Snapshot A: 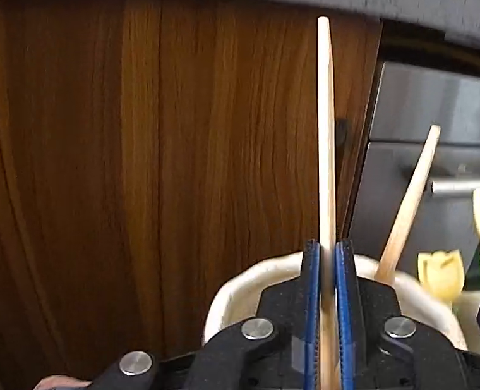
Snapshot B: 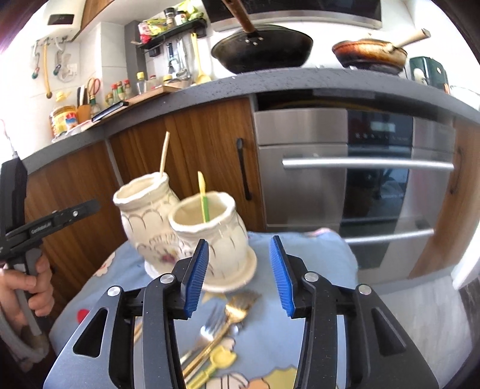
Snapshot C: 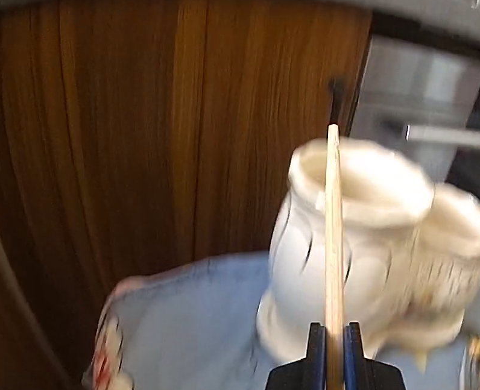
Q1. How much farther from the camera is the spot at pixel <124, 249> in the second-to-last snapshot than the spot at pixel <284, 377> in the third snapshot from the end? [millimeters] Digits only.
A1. 250

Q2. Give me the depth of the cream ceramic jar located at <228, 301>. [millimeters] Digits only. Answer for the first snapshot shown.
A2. 127

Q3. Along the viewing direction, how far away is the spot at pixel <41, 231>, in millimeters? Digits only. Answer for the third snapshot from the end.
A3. 342

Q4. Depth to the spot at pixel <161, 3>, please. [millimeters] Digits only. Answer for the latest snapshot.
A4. 330

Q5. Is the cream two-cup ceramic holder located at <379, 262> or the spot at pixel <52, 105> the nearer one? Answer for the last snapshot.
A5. cream two-cup ceramic holder located at <379, 262>

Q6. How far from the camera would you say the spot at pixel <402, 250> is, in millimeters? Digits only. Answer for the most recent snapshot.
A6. 184

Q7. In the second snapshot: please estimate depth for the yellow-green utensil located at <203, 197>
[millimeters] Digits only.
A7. 232

